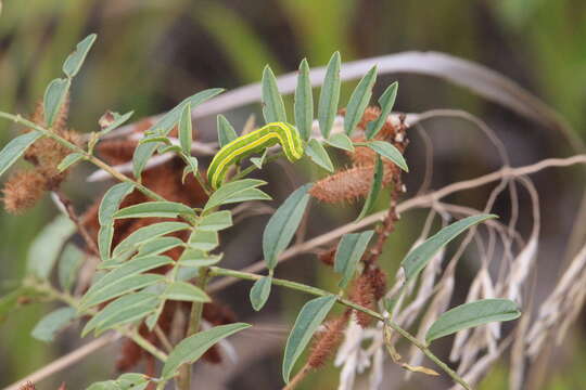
Query: how wide is the brown fuzzy seed pod at (349, 184), more than 2 centimeters? Answer in JSON.
Result: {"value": false}
Query: need distance the caterpillar body segment at (254, 147) to the narrow pointed leaf at (472, 316)
Use cm. A rough figure will do. Answer in JSON.
Result: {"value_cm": 7}
Query: Give me the range from the camera to the brown fuzzy seed pod at (349, 184). Use cm. A rough figure will do. Answer in JSON.
Result: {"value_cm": 37}
